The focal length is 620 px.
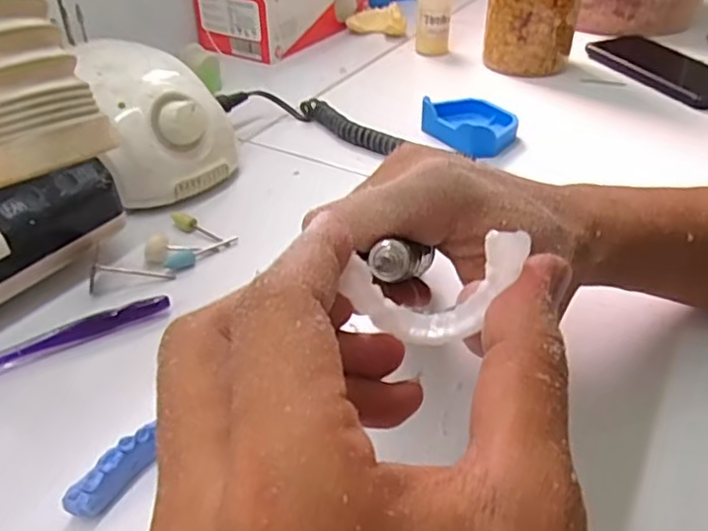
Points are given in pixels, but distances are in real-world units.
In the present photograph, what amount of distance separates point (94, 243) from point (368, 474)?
1.001 ft

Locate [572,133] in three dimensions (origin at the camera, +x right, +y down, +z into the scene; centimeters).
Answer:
(21.0, -12.7, 59.9)

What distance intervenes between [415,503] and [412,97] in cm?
58.5

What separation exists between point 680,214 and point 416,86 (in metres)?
0.42

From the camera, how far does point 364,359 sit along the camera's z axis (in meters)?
0.18

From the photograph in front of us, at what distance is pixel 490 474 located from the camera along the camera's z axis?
0.432 ft

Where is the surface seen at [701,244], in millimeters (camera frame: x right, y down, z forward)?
(158, -10, 283)

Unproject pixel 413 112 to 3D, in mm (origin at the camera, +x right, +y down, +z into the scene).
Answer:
(62, -162, 655)

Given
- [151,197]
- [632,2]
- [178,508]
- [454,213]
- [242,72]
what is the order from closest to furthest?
[178,508] → [454,213] → [151,197] → [242,72] → [632,2]

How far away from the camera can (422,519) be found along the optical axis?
0.11 meters

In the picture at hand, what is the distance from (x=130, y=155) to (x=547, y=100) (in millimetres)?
403

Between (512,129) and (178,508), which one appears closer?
(178,508)

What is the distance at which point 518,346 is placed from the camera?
5.94 inches

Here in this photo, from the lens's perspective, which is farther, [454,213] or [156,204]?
[156,204]

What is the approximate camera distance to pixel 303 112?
550mm

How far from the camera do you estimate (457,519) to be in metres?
0.12

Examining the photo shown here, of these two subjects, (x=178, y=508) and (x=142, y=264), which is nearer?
(x=178, y=508)

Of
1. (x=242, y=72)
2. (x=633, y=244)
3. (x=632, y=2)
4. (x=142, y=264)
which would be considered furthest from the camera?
(x=632, y=2)

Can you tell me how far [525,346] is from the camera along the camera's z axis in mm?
150

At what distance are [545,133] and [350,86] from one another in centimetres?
20.2

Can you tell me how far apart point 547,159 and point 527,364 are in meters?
0.51

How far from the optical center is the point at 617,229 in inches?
10.64

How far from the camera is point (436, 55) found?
26.65 inches
